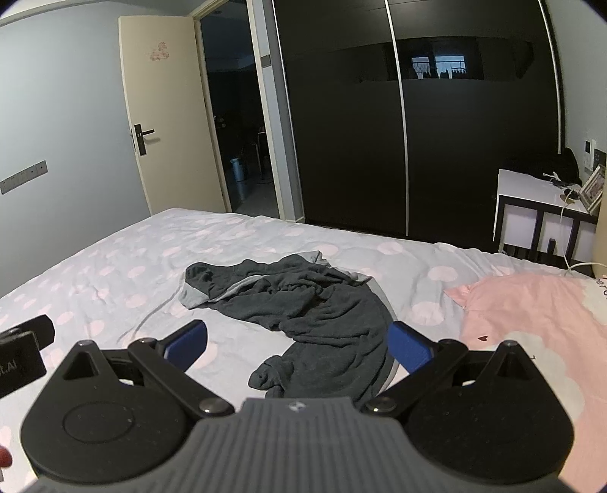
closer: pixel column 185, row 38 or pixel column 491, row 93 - Pixel column 491, row 93.
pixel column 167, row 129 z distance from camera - 2.02 meters.
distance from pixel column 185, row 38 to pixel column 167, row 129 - 0.93 meters.
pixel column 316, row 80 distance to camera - 1.61 meters.
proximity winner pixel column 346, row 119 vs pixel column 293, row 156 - Pixel column 346, row 119.
